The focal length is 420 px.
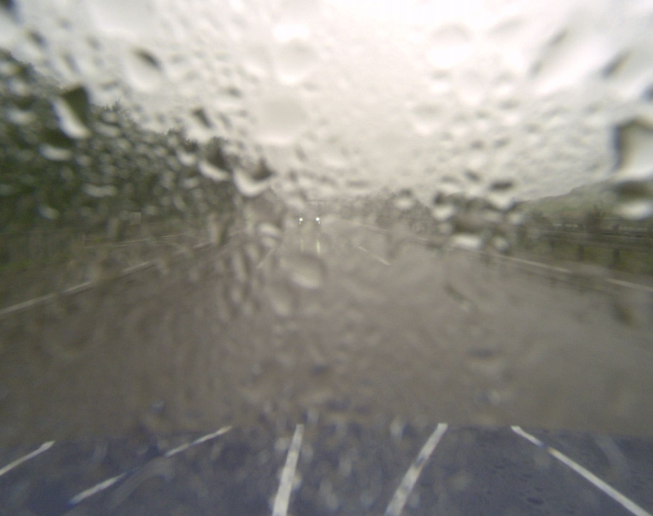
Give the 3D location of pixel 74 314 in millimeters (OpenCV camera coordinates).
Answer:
(-4418, 961, 7193)

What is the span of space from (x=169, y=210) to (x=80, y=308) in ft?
172

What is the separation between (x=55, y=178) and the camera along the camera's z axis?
135 ft

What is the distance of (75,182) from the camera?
39946 millimetres

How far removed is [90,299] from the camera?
8413 millimetres

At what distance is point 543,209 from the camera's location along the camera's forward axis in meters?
61.9

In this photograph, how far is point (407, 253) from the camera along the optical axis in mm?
15125

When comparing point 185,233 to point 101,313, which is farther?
point 185,233

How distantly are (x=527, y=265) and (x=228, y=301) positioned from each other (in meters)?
8.16

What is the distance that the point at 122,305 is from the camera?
25.6 feet

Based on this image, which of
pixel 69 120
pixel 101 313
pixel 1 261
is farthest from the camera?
pixel 69 120

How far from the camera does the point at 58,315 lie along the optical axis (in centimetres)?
713

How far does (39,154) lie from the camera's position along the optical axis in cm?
4050

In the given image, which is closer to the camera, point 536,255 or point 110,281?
point 110,281

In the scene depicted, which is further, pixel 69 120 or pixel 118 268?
pixel 69 120

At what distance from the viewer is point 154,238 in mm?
27917

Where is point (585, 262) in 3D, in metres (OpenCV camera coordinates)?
(6.89, 0.05, 11.79)

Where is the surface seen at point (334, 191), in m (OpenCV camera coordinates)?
(0.04, -0.45, 2.81)

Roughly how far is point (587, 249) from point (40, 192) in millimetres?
43877

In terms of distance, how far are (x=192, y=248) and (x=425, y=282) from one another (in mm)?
12930

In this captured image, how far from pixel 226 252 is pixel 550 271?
37.7 ft

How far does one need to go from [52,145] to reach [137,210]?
10767 mm

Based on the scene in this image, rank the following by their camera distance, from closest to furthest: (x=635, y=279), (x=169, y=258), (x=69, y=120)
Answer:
(x=635, y=279)
(x=169, y=258)
(x=69, y=120)
